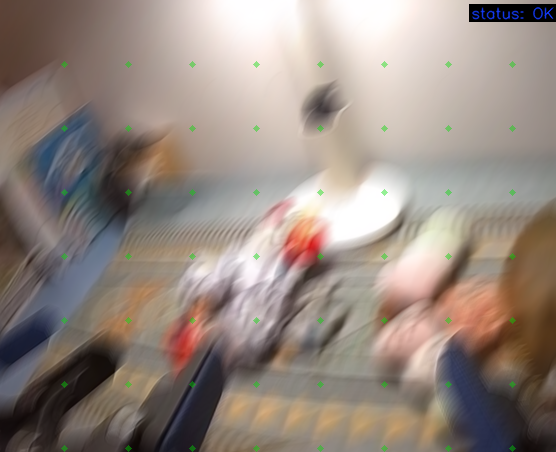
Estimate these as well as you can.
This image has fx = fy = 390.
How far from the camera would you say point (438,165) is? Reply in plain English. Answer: Roughly 46.4 centimetres from the viewpoint.
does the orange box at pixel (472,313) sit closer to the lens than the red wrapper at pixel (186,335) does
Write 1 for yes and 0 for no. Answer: 1
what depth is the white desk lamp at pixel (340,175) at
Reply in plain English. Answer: Around 44.5 centimetres.
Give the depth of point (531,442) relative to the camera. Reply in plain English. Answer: The camera is 6.0 centimetres from point (531,442).
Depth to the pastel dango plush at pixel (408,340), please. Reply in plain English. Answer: Somewhere near 26.2 centimetres.
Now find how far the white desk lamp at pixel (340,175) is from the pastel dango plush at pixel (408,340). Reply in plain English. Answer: About 23.3 centimetres, straight-line.
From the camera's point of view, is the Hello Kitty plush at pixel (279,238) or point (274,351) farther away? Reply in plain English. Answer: The Hello Kitty plush at pixel (279,238) is further.
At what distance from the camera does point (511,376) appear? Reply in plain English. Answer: I'd estimate 23.1 centimetres.
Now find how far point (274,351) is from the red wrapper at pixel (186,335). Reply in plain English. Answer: Around 8.6 centimetres.
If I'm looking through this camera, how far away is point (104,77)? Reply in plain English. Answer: Roughly 56.5 centimetres.
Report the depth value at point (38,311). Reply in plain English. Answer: Estimated at 53.4 centimetres.
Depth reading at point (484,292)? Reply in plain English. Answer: Somewhere near 27.9 centimetres.
